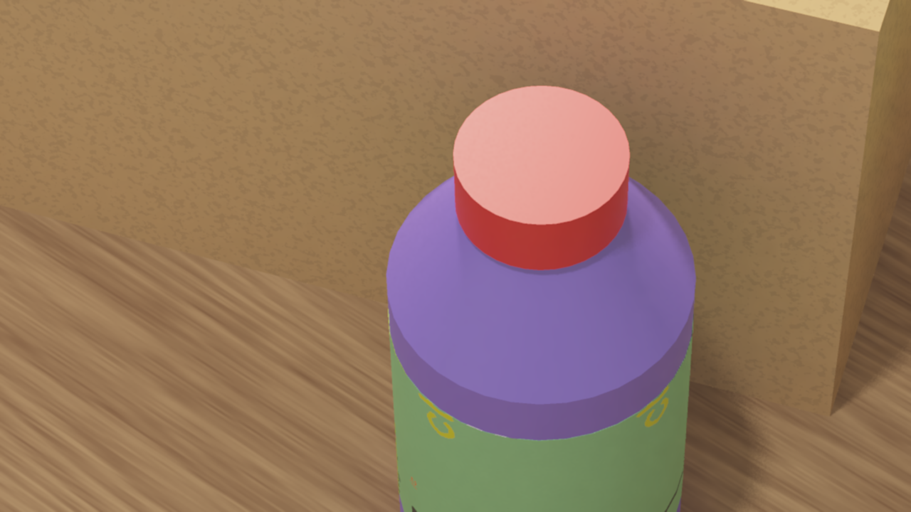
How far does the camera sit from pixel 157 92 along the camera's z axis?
2.178ft

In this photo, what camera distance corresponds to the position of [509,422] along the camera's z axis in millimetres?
591

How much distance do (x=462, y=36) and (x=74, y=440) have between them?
0.125 metres

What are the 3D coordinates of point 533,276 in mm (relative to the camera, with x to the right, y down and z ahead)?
(13, 4, 577)

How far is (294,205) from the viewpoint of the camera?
2.231ft

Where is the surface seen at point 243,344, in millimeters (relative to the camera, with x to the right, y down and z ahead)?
(-44, 18, 692)

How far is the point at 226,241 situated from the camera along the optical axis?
0.698m

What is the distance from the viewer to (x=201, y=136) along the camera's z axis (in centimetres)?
67.1

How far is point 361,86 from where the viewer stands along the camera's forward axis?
0.641m

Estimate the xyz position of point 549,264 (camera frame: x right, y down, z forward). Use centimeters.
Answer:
(1.6, 0.1, 57.4)

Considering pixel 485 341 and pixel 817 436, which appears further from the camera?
pixel 817 436

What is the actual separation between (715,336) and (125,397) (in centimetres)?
12.0

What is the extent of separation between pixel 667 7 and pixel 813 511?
0.122 m

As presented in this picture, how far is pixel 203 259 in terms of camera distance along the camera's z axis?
0.705 meters

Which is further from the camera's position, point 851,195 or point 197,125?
point 197,125

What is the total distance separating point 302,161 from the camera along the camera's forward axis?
667mm

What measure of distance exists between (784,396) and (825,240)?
5.5 centimetres

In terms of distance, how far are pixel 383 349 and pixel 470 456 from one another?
89mm

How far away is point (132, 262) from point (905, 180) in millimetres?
164

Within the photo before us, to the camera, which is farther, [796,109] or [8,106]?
[8,106]

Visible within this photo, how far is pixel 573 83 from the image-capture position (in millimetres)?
620
